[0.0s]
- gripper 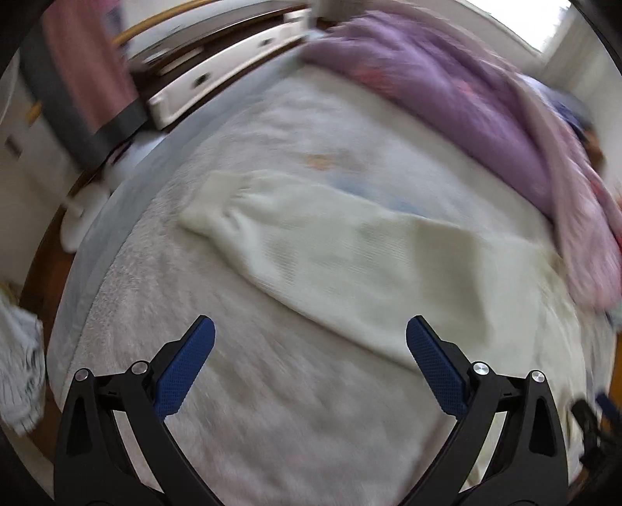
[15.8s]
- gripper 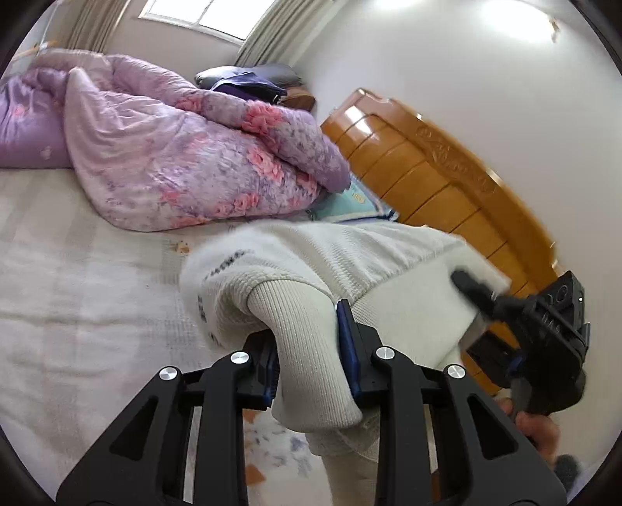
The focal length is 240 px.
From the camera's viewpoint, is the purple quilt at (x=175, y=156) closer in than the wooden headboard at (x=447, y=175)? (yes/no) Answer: Yes
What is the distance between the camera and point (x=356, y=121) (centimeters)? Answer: 130.4 cm
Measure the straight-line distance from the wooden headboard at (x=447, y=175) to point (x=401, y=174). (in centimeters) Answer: 22.5 cm
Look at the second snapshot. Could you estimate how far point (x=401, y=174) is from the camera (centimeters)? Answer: 103.6 cm
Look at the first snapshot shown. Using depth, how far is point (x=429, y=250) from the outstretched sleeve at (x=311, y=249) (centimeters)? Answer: 17.4 cm
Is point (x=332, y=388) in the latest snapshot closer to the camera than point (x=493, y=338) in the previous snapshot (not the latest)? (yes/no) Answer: Yes
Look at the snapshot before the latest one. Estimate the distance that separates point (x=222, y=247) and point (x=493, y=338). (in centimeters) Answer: 44.5 cm
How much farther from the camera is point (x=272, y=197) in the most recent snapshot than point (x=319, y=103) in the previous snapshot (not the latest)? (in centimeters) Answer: 20.8 cm
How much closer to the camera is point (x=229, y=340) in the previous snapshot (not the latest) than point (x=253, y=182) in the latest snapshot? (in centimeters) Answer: 30.6 cm
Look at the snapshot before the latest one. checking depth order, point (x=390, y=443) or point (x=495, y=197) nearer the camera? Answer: Point (x=390, y=443)
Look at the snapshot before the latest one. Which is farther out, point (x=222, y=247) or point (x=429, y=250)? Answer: Point (x=429, y=250)
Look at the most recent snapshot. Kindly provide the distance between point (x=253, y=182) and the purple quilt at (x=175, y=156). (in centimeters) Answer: 21.0 cm
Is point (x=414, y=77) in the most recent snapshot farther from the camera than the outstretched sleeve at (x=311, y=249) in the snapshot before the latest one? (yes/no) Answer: Yes
